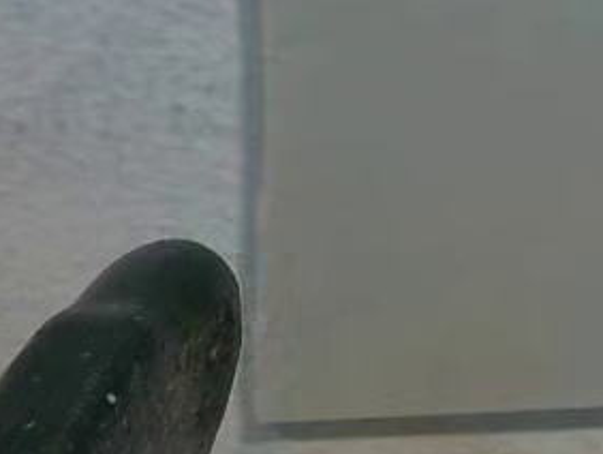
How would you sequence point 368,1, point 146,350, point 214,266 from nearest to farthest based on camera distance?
1. point 146,350
2. point 214,266
3. point 368,1

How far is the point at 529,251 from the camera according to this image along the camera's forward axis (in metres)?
0.188

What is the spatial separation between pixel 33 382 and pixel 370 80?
11.3cm

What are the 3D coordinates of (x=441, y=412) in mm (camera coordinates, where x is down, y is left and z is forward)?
(44, -33, 206)

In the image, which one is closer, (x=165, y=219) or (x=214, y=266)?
(x=214, y=266)

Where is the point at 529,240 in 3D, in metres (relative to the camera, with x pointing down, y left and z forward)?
(0.003, -0.050, 0.187)

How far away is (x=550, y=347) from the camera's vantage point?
0.199 meters

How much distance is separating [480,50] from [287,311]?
6.9cm

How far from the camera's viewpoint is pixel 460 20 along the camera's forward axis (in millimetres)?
166

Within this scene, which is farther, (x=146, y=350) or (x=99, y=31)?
(x=99, y=31)

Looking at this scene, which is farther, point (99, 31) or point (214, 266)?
point (99, 31)

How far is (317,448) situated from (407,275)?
4.4cm

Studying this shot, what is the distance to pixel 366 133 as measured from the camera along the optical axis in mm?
176

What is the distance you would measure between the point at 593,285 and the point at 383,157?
0.058m

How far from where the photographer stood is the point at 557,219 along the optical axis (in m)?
0.185

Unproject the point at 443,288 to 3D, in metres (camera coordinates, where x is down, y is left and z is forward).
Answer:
(0.014, -0.032, 0.191)

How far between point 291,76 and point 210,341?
89 mm

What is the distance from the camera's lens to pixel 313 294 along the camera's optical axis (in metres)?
0.191

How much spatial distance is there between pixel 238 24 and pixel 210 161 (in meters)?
0.028

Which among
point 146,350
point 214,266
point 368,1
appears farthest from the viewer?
point 368,1

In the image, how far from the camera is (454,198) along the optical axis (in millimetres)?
182

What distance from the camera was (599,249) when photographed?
188mm

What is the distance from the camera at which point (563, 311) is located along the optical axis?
0.195 metres
